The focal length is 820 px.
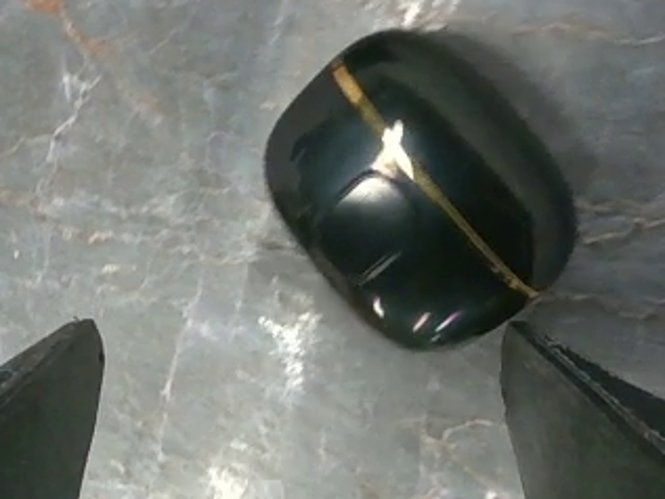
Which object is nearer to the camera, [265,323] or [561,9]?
[561,9]

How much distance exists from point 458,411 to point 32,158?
11.5cm

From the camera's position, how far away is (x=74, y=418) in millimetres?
133

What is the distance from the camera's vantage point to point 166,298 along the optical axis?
187 mm

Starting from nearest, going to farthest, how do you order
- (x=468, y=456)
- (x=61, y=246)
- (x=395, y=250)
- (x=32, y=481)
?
(x=32, y=481)
(x=395, y=250)
(x=468, y=456)
(x=61, y=246)

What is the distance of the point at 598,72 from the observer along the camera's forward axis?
13.9 centimetres

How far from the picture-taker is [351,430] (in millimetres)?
175

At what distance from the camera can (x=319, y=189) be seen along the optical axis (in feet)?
0.452

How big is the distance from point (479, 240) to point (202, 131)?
72mm

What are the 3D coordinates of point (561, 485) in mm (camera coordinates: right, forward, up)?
(32, 117, -33)

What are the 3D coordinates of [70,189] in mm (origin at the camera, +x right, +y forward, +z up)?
(-62, 191, 14)

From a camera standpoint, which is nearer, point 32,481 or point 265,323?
point 32,481

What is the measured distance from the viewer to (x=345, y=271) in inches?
5.50

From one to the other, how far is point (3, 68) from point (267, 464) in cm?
11.2

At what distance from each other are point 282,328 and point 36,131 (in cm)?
7.6

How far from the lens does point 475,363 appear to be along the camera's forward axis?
0.160 m

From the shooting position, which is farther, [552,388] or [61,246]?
[61,246]

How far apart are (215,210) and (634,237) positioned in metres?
0.085

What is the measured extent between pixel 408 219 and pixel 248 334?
0.062 m

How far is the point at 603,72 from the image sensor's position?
0.454ft

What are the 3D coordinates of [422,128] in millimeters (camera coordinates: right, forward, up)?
(14, 129, 19)

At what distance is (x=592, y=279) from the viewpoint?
0.147 meters

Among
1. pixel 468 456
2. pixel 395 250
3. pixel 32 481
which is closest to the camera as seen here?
pixel 32 481
